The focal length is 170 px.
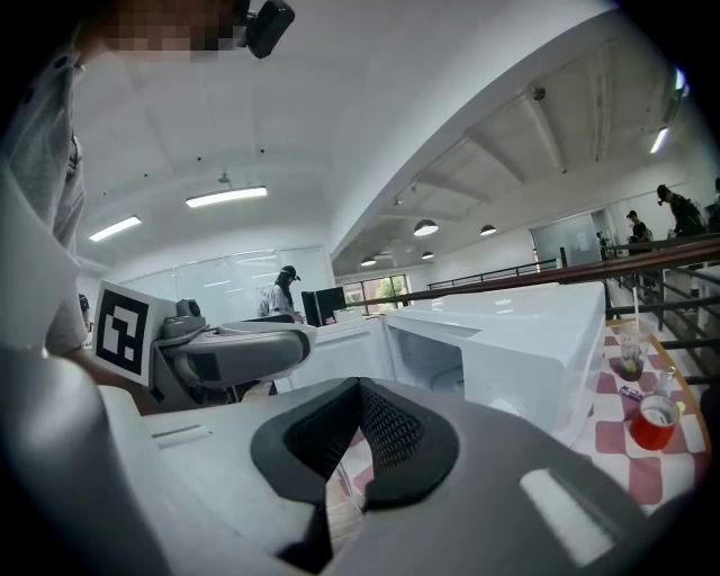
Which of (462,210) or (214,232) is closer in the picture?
(214,232)

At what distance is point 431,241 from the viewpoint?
5.57 metres

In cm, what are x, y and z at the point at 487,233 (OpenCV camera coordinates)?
(369.6, -165.1, 415.4)

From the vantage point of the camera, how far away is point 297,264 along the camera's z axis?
331.9 centimetres

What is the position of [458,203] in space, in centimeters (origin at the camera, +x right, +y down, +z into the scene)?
(299.2, -266.8, 446.8)

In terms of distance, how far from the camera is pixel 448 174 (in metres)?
3.33

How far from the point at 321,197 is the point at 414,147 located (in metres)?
2.88

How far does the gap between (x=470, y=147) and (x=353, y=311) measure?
392.1 centimetres

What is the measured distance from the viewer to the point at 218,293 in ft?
8.91

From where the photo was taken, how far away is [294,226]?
330.2 cm

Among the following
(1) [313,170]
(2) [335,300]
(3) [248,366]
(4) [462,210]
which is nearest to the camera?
(3) [248,366]

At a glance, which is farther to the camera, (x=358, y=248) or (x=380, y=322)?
(x=358, y=248)

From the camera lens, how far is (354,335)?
0.46 meters

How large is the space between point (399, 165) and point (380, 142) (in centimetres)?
47.1

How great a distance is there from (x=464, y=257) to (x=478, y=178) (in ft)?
7.87

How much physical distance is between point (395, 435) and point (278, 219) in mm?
3877

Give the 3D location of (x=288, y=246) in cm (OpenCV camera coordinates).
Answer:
(-146.5, -87.6, 324.9)

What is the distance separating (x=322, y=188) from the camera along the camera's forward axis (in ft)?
10.81

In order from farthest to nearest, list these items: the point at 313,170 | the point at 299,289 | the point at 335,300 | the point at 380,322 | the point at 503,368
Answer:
1. the point at 299,289
2. the point at 313,170
3. the point at 335,300
4. the point at 380,322
5. the point at 503,368

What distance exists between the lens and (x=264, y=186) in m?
1.96

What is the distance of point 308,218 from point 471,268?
4.88 meters

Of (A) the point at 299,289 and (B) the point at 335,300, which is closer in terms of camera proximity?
(B) the point at 335,300

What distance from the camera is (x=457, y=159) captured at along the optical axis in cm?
282.6
